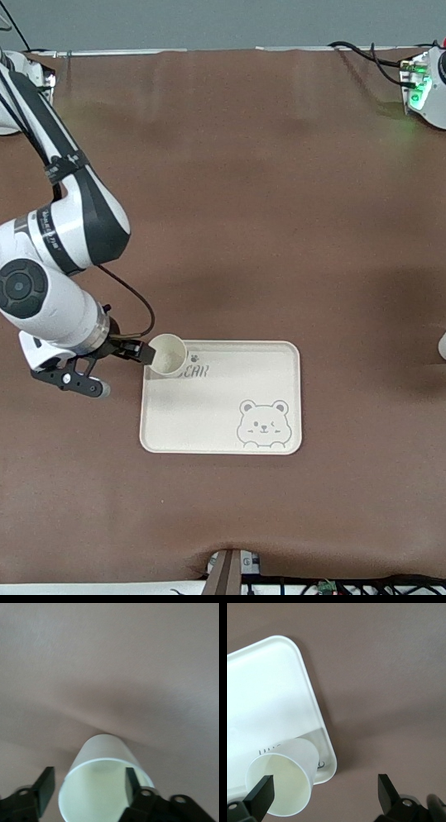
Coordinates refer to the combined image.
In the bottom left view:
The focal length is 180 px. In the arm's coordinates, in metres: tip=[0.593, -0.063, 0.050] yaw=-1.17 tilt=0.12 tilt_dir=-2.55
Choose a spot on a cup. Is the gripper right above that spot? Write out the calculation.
Cup: pixel (103, 749)
Where the gripper would land: (91, 754)
Gap right in the picture ≈ 0.014 m
Gap up in the picture ≈ 0.033 m
Picture right, in the arm's axes = (cos(yaw), sin(yaw)) = (cos(-1.17), sin(-1.17)) = (0.390, -0.921)
Picture up, in the arm's axes = (-sin(yaw), cos(yaw)) = (0.921, 0.390)
Move = gap right · picture right + gap up · picture up = 0.014 · (0.390, -0.921) + 0.033 · (0.921, 0.390) = (0.036, 0.000) m
Target = tip + move = (0.593, -0.063) + (0.036, 0.000) = (0.629, -0.063) m
Distance to move = √(0.036² + 0.000²) = 0.036 m
Lined up (within 0.02 m)? 0.036 ≥ 0.02, so no
